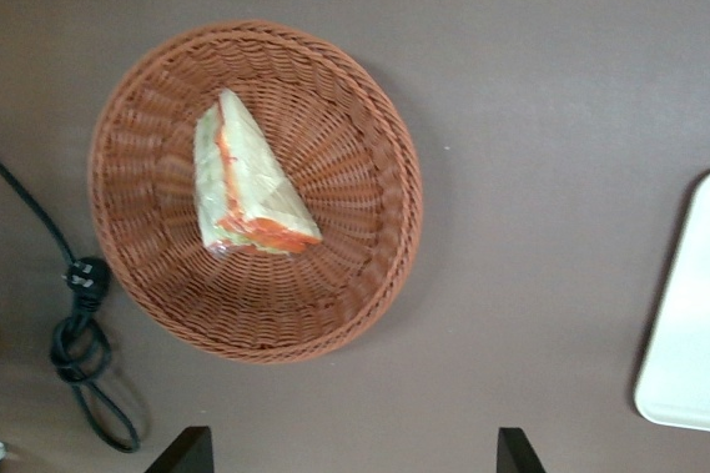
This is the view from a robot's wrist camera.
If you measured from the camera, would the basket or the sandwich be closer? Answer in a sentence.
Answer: Looking at the basket and the sandwich, the camera sits closer to the sandwich.
